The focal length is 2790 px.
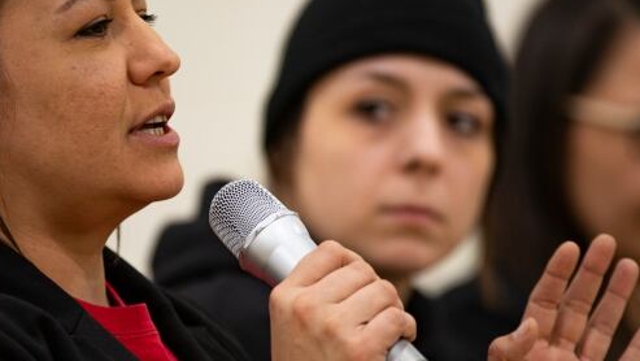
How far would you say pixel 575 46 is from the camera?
6606 millimetres

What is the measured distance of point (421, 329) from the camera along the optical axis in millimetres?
5072

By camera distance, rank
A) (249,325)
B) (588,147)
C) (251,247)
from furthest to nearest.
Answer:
1. (588,147)
2. (249,325)
3. (251,247)

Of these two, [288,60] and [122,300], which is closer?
[122,300]

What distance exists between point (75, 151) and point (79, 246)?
0.20m

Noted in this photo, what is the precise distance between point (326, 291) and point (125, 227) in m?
4.61

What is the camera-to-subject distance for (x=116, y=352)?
2.89 m

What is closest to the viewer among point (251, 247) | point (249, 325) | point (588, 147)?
point (251, 247)

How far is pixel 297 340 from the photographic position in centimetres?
273

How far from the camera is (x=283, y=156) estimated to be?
5.23m

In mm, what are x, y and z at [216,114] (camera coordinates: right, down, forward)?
(-292, -185, 7843)

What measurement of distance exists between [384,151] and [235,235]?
1.91m

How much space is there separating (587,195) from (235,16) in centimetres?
177

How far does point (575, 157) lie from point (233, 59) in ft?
4.94

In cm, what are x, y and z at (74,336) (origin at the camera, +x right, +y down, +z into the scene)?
(-25, 16, 284)

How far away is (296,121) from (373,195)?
0.39 m

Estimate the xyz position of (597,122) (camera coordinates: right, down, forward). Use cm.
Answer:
(65, -14, 653)

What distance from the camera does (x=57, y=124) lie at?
2860 millimetres

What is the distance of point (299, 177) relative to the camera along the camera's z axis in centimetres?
508

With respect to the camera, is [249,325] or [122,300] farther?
[249,325]

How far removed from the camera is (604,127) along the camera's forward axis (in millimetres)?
6527

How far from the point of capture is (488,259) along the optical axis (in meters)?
6.30

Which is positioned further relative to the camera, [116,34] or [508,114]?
[508,114]
